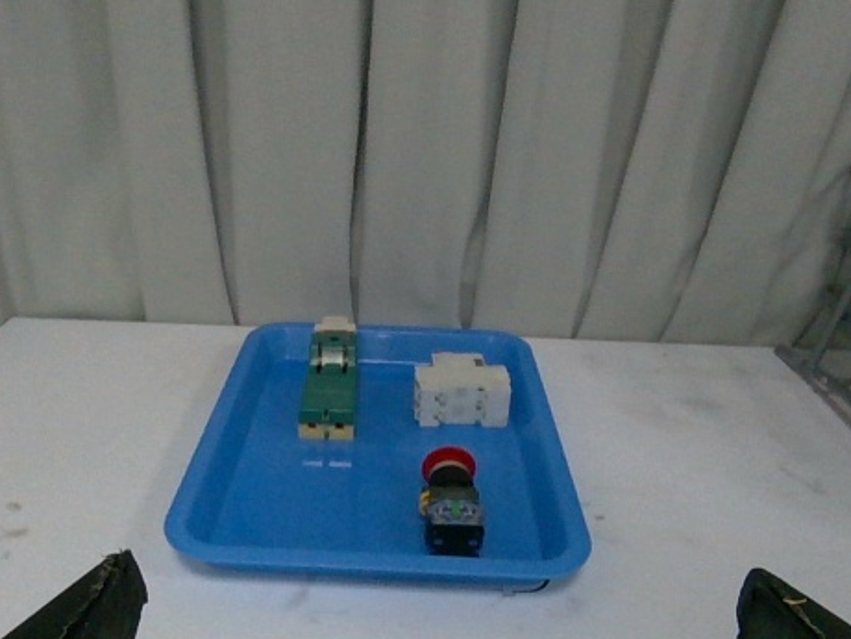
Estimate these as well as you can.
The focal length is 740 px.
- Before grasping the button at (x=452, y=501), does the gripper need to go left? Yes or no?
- no
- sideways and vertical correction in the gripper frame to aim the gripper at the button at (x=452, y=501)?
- right by 5.0 centimetres, then down by 21.9 centimetres
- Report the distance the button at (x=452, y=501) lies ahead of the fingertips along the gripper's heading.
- 30.2 centimetres
